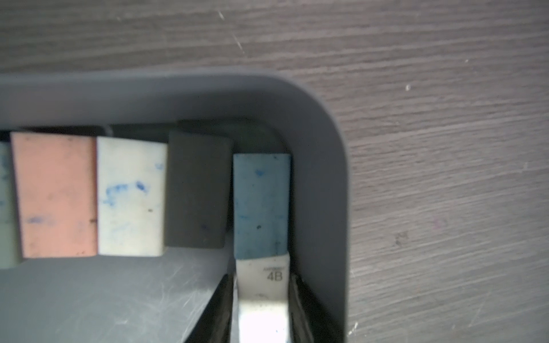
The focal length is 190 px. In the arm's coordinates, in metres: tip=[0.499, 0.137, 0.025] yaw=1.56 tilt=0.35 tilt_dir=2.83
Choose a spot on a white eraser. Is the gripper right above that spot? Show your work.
White eraser: at (263, 285)
Where the gripper would land: (267, 282)
Gap right in the image ~ -0.003 m
Gap up in the image ~ 0.003 m
Image right, in the arm's axes = (cos(yaw), sin(yaw)) = (cos(1.56), sin(1.56)) = (0.011, 1.000)
Image up, in the arm's axes = (-sin(yaw), cos(yaw)) = (-1.000, 0.011)
Move = gap right * image right + gap up * image up = -0.003 * (0.011, 1.000) + 0.003 * (-1.000, 0.011) = (-0.003, -0.003) m
Goal = tip + move = (0.499, 0.137) + (-0.003, -0.003) = (0.496, 0.134) m
Length of the move = sqrt((-0.003)**2 + (-0.003)**2) = 0.004 m
Lined up (within 0.02 m)? 0.004 < 0.02, so yes
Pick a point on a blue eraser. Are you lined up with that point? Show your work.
Blue eraser: at (261, 205)
Where the gripper would land: (267, 282)
Gap right in the image ~ -0.003 m
Gap up in the image ~ 0.038 m
Image right, in the arm's axes = (cos(yaw), sin(yaw)) = (cos(1.56), sin(1.56)) = (0.011, 1.000)
Image up, in the arm's axes = (-sin(yaw), cos(yaw)) = (-1.000, 0.011)
Move = gap right * image right + gap up * image up = -0.003 * (0.011, 1.000) + 0.038 * (-1.000, 0.011) = (-0.038, -0.003) m
Goal = tip + move = (0.499, 0.137) + (-0.038, -0.003) = (0.461, 0.134) m
Length of the move = sqrt((-0.038)**2 + (-0.003)**2) = 0.038 m
Lined up (within 0.02 m)? 0.038 >= 0.02, so no
